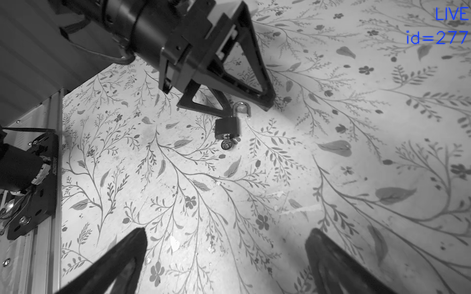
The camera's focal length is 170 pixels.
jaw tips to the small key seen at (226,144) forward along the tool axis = 14.0 centimetres
